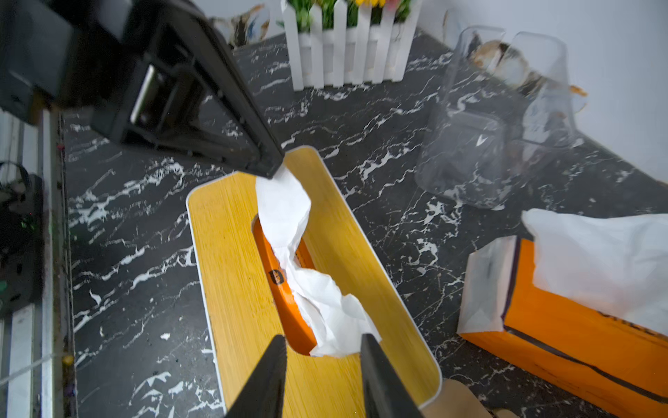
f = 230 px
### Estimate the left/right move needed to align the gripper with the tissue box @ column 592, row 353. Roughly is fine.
I'd say 18 centimetres right.

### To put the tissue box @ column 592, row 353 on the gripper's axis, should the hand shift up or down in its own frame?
The gripper should go down.

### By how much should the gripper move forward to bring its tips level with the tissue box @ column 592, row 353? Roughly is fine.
4 centimetres from the fingertips.

